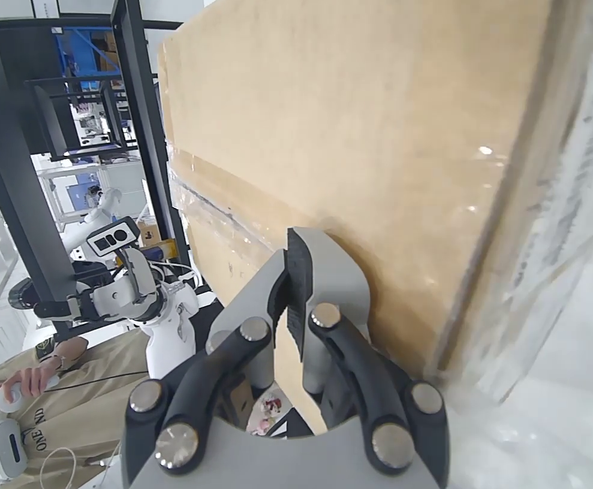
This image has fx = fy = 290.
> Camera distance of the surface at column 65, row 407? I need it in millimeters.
841 mm
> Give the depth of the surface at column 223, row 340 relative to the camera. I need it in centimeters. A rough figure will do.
8 cm
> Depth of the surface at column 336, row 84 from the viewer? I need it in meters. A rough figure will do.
0.09 m
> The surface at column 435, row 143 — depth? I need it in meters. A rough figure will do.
0.07 m
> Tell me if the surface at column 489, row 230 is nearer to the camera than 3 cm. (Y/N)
N
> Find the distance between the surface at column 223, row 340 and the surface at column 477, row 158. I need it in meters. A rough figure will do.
0.08 m
